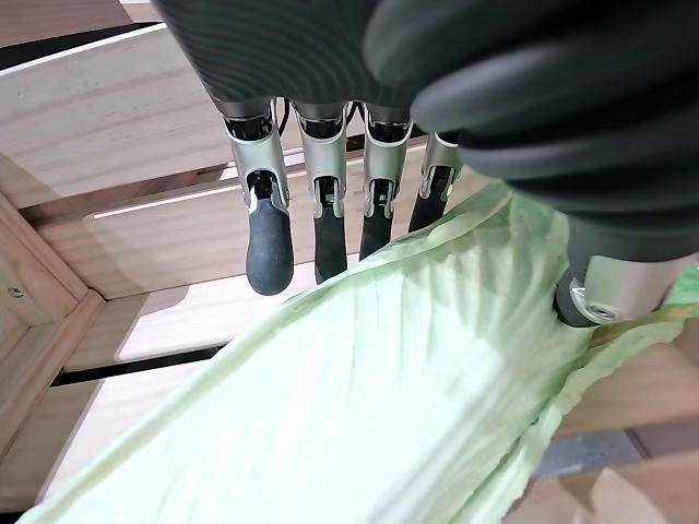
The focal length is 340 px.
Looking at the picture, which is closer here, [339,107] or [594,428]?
[339,107]

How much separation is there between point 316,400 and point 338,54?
0.09 metres

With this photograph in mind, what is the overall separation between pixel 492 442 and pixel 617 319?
0.05m

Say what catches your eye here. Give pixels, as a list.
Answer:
- ribbed pale green leaf [381,403]

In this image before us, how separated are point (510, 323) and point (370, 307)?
4.9 centimetres

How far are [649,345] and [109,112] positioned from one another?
12.09 inches

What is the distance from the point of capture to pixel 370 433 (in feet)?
0.35

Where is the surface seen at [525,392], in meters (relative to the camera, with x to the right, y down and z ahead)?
(0.058, 0.038, 0.119)

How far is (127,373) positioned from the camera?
22.1 centimetres

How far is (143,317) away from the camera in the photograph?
25.5 cm

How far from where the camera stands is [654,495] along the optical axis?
0.416ft

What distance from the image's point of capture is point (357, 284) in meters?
0.12

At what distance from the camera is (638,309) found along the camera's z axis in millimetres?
84

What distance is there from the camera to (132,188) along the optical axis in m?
0.23

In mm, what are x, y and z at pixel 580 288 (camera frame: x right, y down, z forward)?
(61, 2, 94)

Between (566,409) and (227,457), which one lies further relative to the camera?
(566,409)

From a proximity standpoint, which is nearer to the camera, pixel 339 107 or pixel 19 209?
pixel 339 107

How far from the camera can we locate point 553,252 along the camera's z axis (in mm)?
125
